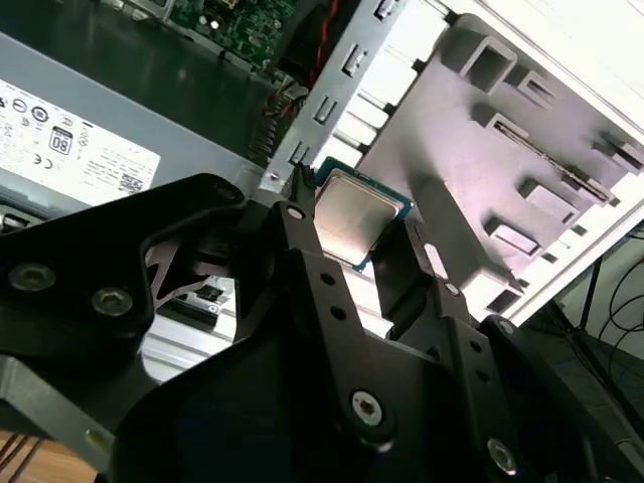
Point column 221, row 301 is at a depth of 0.22 m.
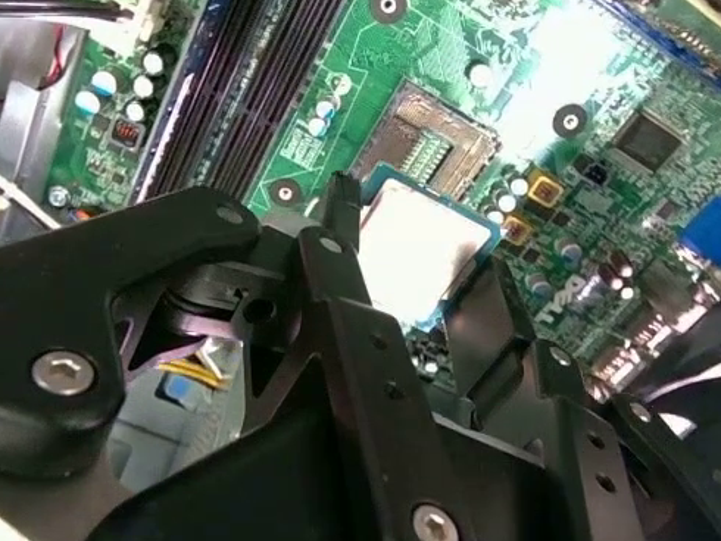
Point column 83, row 477 is at a depth of 0.07 m.
